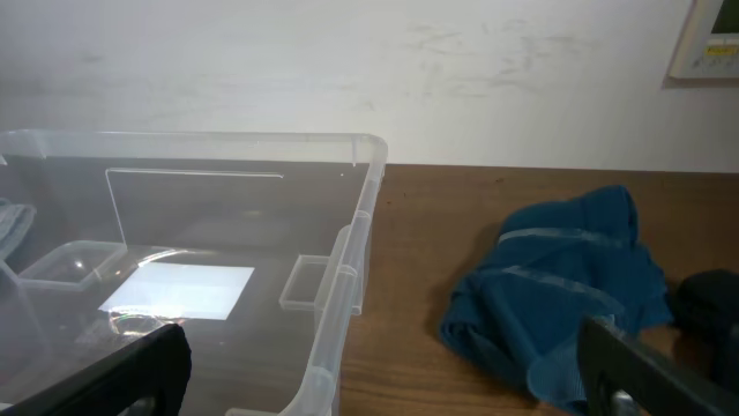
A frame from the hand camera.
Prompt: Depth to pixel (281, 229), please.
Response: 39.6cm

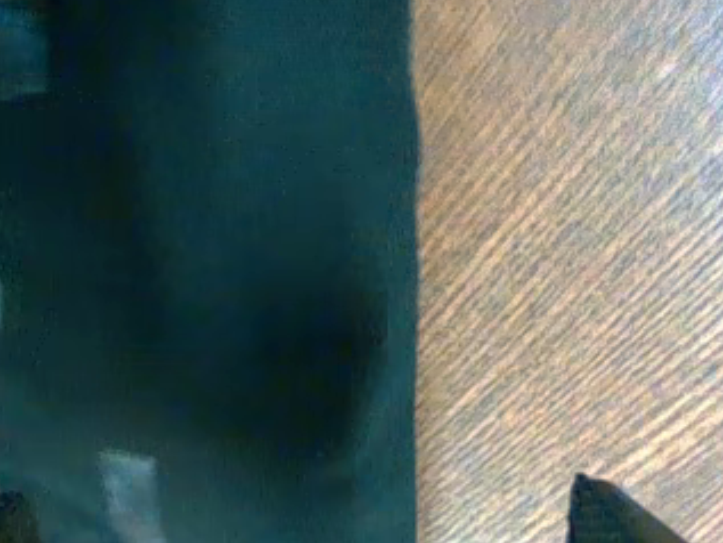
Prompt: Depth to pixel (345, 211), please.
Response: 17.5cm

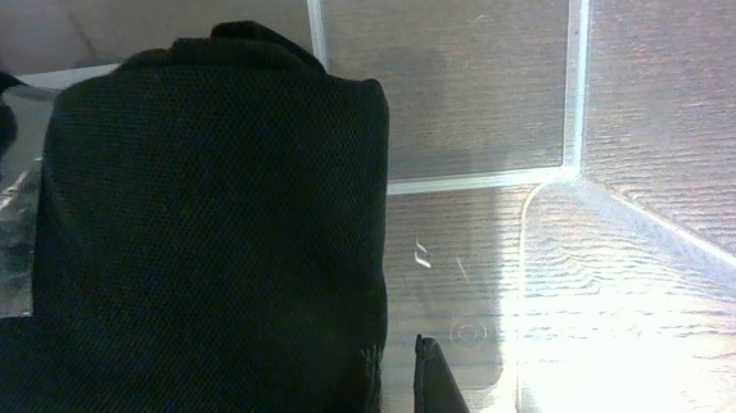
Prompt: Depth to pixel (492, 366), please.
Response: 15.1cm

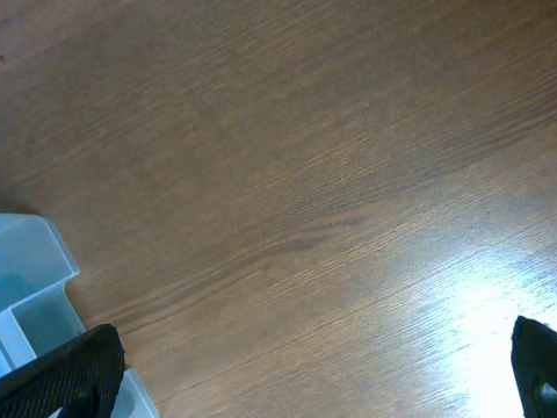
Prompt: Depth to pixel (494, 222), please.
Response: 33.6cm

